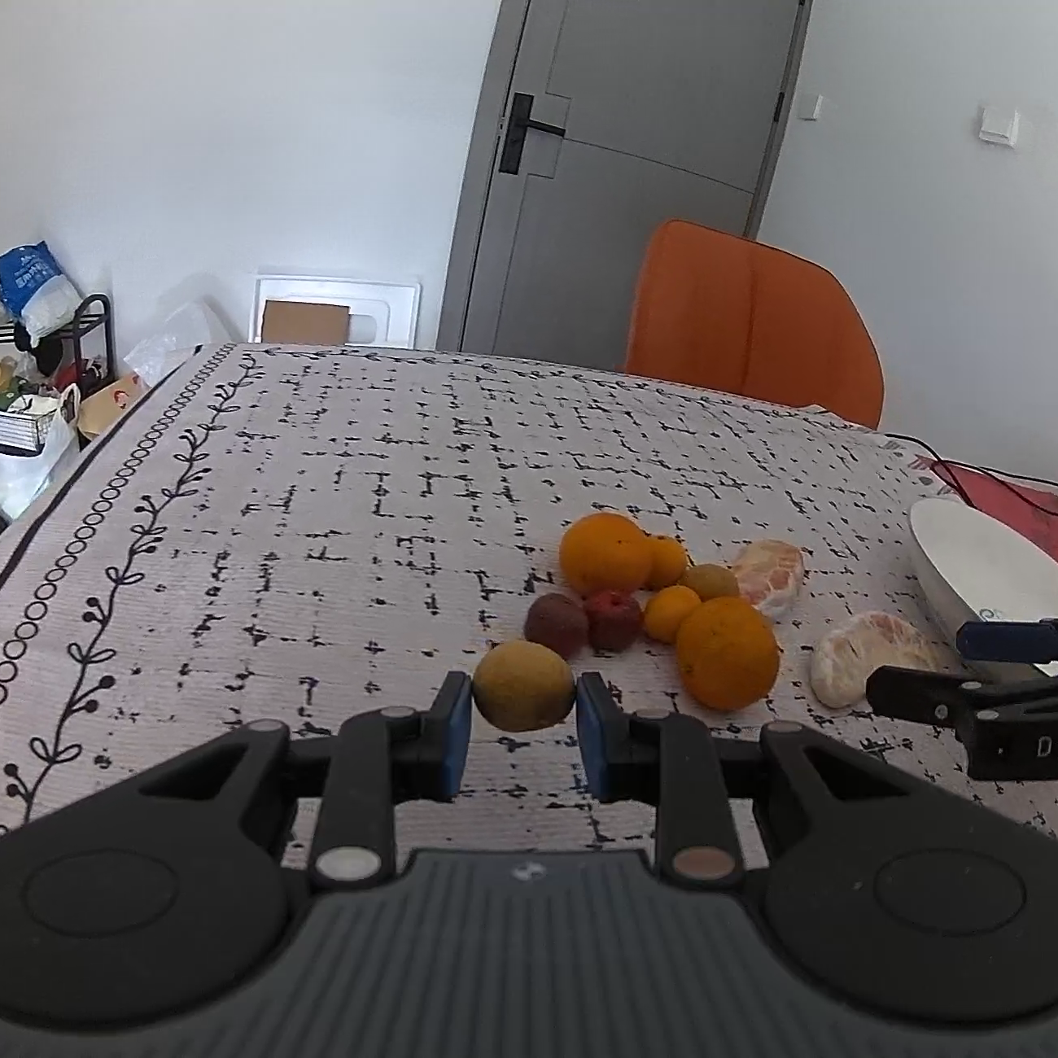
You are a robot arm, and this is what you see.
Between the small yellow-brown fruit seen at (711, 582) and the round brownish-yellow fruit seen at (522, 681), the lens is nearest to the round brownish-yellow fruit.
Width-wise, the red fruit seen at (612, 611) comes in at 2.1 cm.
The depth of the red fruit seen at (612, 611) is 23.1 cm.
